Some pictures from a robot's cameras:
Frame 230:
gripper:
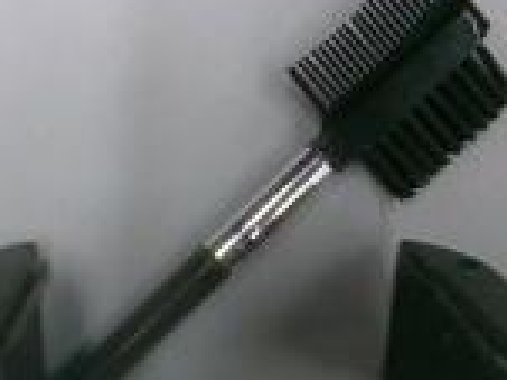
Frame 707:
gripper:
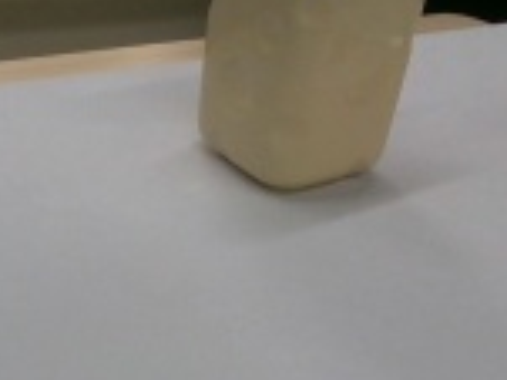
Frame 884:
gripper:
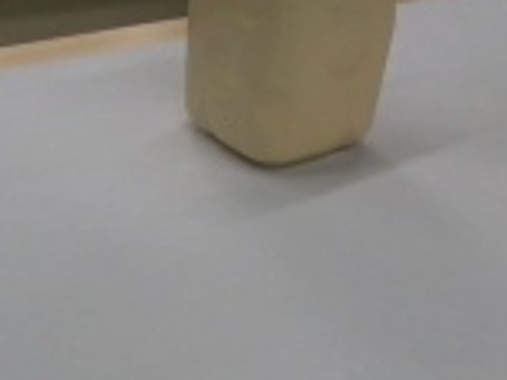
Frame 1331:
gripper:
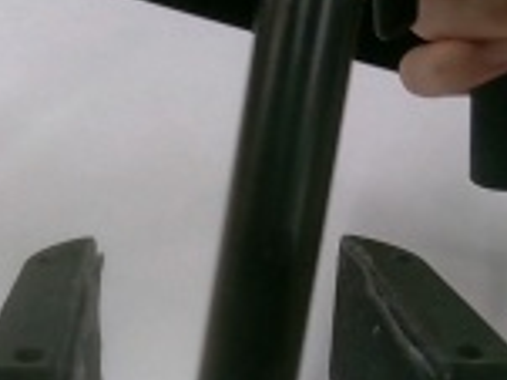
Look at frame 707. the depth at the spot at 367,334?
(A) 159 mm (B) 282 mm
B
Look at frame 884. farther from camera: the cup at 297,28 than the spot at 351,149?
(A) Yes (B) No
B
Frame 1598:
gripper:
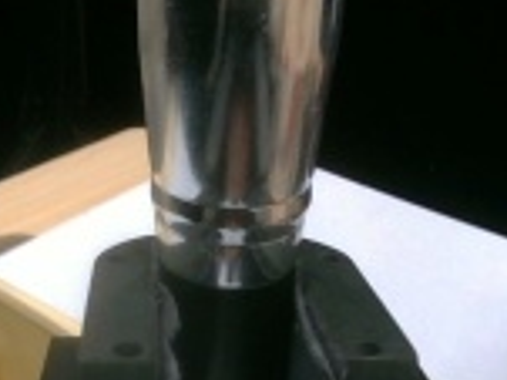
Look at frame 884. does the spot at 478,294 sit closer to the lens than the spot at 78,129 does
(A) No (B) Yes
B
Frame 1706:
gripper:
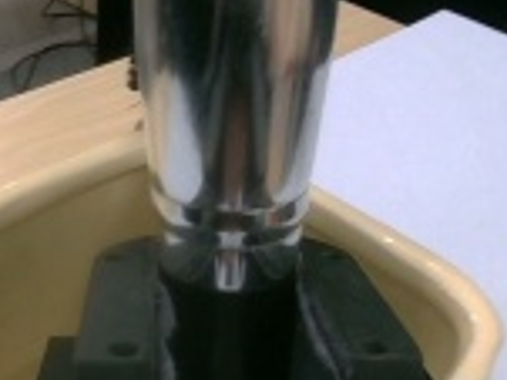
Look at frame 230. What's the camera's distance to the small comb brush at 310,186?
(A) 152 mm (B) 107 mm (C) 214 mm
B
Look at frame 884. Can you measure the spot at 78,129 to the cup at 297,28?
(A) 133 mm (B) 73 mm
A
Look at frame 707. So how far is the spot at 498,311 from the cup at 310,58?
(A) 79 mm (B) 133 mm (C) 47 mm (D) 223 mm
B
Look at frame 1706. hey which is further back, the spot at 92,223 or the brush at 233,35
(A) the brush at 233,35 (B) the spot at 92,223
B
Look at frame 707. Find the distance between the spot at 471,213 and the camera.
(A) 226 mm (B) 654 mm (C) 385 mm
C
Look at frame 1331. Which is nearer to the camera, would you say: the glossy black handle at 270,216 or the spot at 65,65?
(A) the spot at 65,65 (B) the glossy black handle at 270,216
B
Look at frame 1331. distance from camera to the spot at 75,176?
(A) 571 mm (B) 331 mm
B
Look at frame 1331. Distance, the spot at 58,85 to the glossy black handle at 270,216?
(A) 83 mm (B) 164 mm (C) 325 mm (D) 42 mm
C
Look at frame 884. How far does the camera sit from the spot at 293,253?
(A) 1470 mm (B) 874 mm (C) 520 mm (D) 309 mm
D
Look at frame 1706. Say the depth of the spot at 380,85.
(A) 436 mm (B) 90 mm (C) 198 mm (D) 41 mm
A
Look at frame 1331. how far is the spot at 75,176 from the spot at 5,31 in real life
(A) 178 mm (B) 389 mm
A
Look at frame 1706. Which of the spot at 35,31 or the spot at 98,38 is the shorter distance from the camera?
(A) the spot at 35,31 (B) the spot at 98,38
B
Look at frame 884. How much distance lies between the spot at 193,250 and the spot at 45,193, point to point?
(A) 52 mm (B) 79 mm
B
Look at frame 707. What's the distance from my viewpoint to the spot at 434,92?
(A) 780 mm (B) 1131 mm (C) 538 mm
C
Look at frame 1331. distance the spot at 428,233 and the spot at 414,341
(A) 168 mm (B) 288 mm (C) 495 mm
B
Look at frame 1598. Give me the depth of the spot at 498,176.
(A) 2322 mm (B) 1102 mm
B
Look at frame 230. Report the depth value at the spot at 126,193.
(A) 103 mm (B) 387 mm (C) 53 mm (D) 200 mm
A
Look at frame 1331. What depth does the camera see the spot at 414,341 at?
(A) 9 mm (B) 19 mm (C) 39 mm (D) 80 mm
D
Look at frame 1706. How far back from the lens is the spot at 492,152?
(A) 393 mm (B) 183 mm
A
